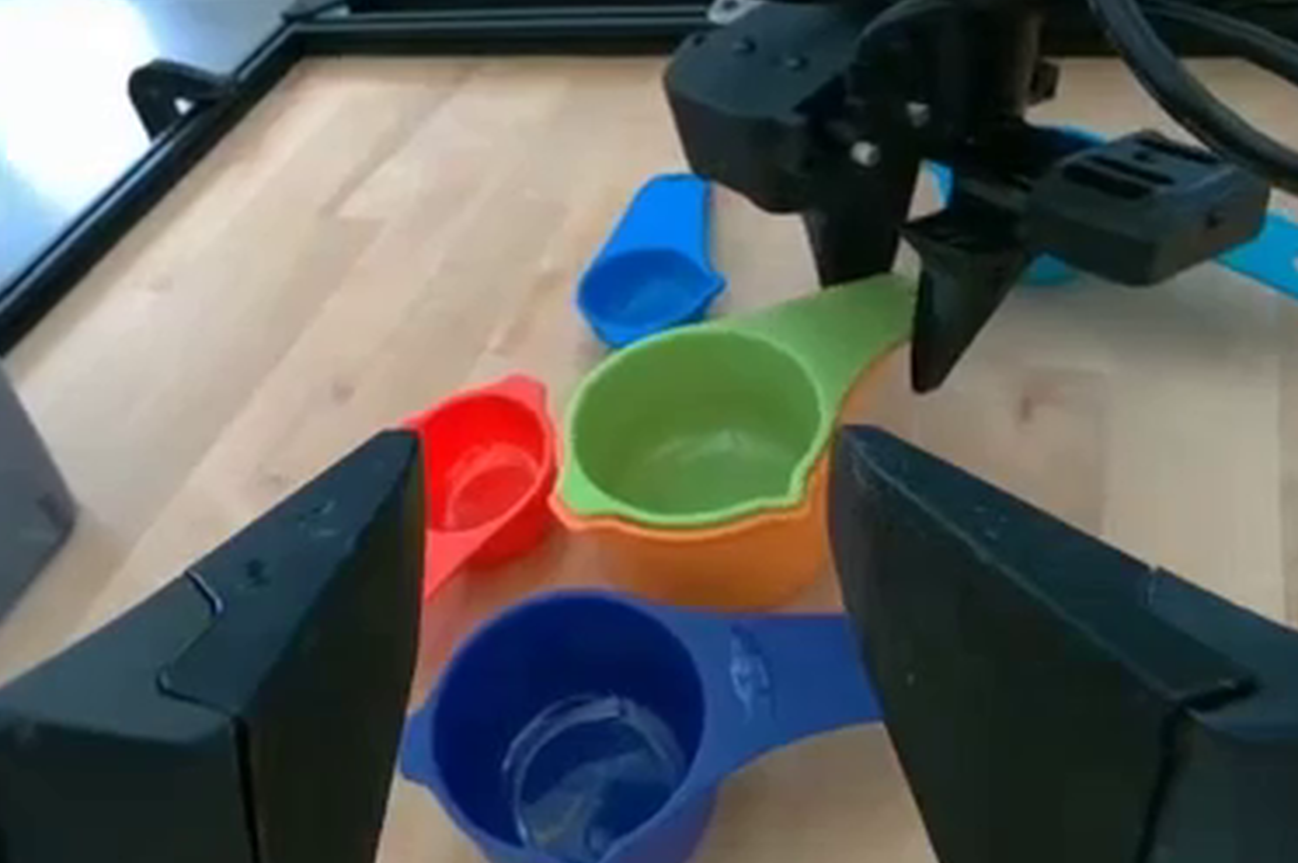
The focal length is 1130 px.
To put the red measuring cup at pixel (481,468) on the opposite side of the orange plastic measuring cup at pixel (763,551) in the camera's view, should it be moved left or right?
right
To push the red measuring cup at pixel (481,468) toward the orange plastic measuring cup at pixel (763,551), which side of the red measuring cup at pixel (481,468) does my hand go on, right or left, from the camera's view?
left
